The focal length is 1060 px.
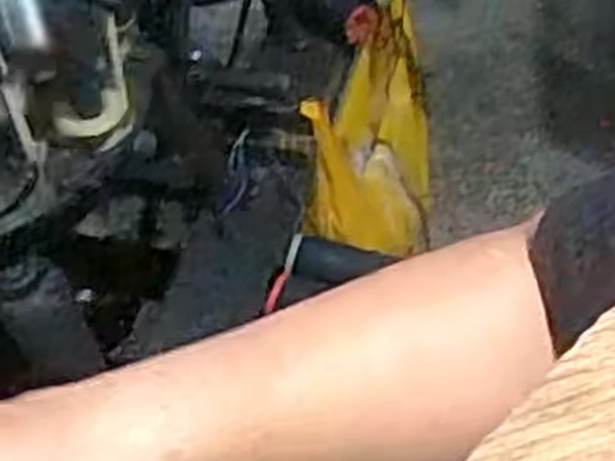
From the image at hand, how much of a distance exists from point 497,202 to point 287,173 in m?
0.778

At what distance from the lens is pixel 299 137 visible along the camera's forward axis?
3.130ft

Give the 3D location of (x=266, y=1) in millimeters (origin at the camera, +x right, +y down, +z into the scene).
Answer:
(-45, -247, 1136)

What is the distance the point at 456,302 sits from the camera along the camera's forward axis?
15.12 inches

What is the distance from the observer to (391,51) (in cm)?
115.8

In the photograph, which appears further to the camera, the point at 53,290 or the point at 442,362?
the point at 53,290

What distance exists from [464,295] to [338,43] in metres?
0.685

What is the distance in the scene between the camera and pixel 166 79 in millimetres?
884

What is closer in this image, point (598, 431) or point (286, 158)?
point (598, 431)

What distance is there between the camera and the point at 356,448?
347mm

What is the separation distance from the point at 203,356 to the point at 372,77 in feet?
2.828

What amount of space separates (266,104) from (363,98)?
0.275 m

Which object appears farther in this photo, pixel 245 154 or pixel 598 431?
pixel 245 154

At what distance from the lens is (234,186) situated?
3.087 feet

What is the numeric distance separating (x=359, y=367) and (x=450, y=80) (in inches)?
58.59

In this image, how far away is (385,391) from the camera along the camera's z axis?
36.1 centimetres

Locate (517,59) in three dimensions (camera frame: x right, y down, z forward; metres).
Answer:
(0.378, -0.309, 1.867)

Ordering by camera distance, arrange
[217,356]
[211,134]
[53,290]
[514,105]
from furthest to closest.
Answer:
[514,105] > [211,134] > [53,290] > [217,356]

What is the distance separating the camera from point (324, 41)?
1.034 meters

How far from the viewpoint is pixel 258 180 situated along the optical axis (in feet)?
3.105

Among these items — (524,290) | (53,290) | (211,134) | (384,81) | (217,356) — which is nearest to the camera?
(217,356)

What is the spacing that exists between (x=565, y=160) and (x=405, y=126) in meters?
0.592

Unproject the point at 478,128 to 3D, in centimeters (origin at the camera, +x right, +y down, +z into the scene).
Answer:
(29.3, -17.5, 178.4)
